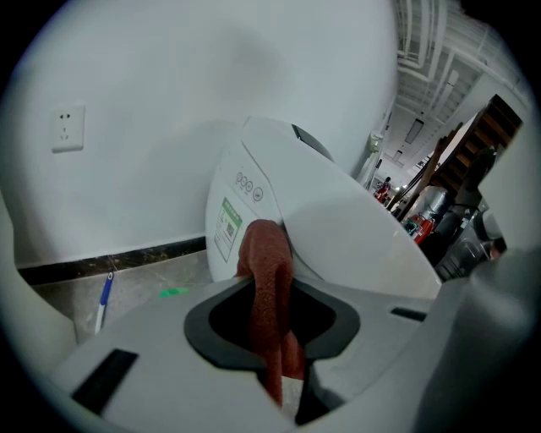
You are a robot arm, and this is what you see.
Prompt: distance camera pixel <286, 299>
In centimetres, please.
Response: 8.8 cm.

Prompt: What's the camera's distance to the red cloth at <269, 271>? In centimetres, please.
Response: 9.1 cm.

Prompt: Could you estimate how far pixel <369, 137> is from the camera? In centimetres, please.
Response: 121.1 cm.

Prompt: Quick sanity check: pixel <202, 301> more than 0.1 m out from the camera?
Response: No.

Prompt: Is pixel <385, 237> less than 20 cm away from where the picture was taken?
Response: Yes.

